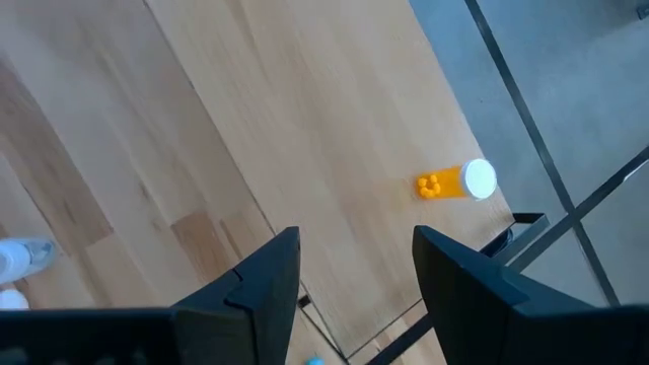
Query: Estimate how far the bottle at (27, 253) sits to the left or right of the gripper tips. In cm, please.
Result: Should be 25.4 centimeters left.
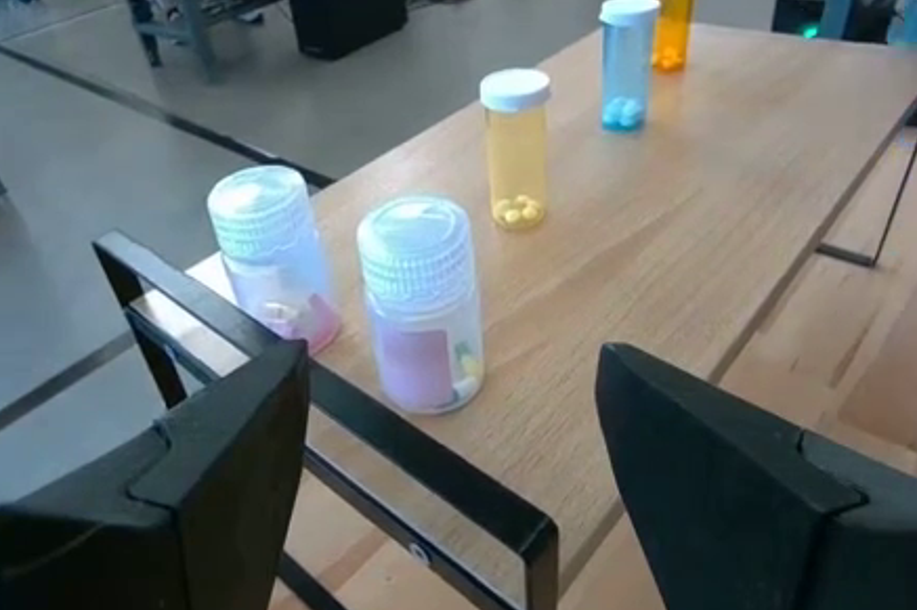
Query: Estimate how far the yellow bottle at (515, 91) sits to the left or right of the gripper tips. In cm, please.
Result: Should be 3.1 centimeters right.
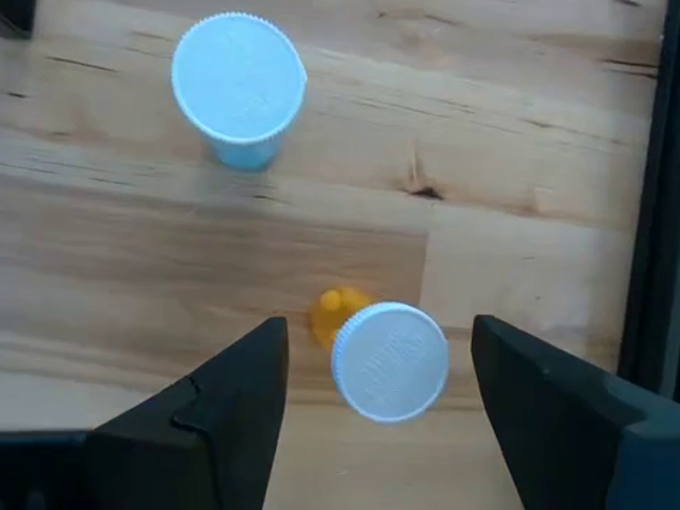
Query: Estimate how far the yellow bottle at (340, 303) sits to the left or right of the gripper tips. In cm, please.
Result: Should be 1.2 centimeters left.
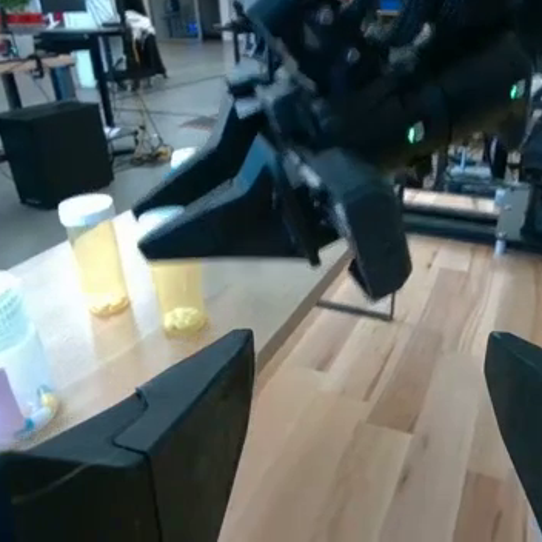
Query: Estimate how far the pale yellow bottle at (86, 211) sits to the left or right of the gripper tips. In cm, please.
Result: Should be 13.9 centimeters left.
